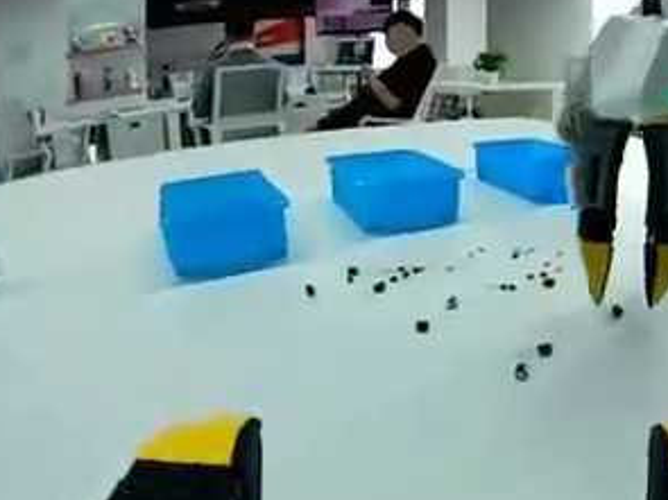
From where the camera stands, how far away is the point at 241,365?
0.288 metres

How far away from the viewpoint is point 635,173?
0.677 meters

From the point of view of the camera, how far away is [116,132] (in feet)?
9.547

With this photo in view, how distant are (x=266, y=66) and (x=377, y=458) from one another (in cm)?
277.1

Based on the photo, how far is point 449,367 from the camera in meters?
0.266

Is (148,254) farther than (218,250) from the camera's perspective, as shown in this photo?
Yes

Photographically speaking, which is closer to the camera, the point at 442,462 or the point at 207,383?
the point at 442,462

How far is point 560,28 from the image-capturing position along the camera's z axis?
428.6 centimetres

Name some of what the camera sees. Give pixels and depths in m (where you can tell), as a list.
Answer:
- white table [363,417]: 0.235 m
- seated person [397,71]

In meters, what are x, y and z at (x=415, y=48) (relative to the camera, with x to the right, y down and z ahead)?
(0.410, -1.085, 2.389)

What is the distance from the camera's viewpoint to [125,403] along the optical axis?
0.253m

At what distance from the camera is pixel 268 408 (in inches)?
9.75

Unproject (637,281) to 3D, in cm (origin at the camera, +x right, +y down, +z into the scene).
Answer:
(24.2, 3.0, 33.0)

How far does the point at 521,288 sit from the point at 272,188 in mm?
274

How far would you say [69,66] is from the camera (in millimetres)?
3377

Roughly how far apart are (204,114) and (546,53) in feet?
12.362

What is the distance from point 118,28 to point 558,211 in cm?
405.1

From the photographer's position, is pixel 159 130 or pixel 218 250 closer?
pixel 218 250
